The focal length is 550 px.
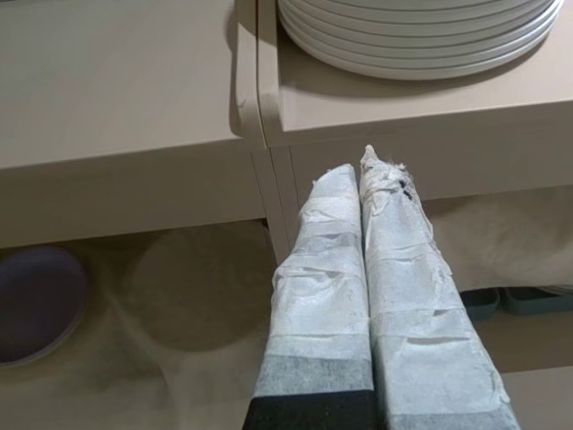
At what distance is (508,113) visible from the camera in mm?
384

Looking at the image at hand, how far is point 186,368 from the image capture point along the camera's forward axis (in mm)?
750

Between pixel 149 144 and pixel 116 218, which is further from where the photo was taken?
pixel 116 218

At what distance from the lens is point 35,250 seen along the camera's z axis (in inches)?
34.13

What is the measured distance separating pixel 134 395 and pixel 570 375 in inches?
24.35

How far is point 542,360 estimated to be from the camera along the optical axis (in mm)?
746

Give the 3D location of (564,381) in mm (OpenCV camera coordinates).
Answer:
(405, 242, 761)

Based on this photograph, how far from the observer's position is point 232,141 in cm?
39.5

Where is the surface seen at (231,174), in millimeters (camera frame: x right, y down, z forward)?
(-42, -31, 424)

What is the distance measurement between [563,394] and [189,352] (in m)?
0.56

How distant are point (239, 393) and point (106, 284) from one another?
26.3 cm

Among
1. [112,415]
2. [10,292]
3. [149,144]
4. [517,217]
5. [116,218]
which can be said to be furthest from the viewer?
[10,292]

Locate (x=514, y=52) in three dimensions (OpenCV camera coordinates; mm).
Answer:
(172, -122, 395)

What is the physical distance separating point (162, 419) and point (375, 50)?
23.76 inches

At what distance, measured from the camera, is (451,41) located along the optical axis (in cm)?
37.0

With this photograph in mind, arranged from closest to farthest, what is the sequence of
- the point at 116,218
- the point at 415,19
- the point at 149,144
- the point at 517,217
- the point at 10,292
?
1. the point at 415,19
2. the point at 149,144
3. the point at 116,218
4. the point at 517,217
5. the point at 10,292

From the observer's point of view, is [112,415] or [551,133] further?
[112,415]

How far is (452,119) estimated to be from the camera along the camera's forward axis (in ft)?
1.26

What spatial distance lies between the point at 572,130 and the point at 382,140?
14.8 centimetres

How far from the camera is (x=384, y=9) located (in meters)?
0.36

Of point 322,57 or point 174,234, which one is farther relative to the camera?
point 174,234

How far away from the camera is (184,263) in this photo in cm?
84.5

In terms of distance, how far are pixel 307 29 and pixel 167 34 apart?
15.4cm
